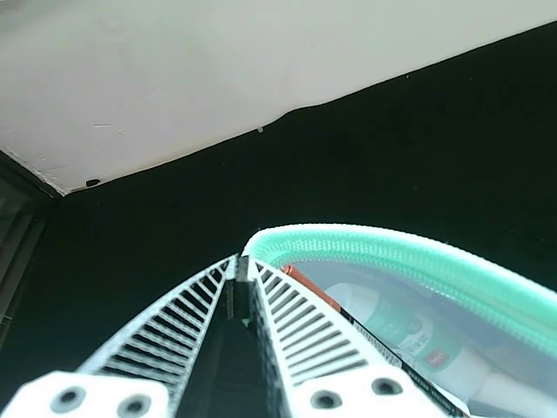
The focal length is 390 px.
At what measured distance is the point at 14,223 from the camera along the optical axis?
0.613 metres

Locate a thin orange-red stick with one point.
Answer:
(309, 286)

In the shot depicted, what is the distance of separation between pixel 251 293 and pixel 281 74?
0.423 meters

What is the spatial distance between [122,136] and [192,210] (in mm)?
175

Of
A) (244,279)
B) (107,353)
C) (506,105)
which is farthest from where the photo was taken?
(506,105)

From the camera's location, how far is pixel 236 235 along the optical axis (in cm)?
46.0

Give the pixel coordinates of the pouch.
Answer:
(487,349)

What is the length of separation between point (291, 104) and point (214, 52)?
122 millimetres

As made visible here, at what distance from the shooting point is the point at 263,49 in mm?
469

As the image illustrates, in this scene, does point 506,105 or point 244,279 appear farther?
point 506,105

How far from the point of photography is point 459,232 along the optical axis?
0.350 meters

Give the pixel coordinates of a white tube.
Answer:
[409, 334]

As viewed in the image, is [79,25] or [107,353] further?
[79,25]

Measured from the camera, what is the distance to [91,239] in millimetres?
551

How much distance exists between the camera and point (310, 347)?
3.61 inches

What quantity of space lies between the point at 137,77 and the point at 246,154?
0.167 metres

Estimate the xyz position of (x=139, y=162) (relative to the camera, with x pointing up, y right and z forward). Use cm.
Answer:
(7.4, -22.3, 63.2)

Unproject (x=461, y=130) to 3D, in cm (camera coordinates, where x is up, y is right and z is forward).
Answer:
(8.1, 18.8, 40.6)

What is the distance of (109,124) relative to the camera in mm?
563

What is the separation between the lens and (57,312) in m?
0.507
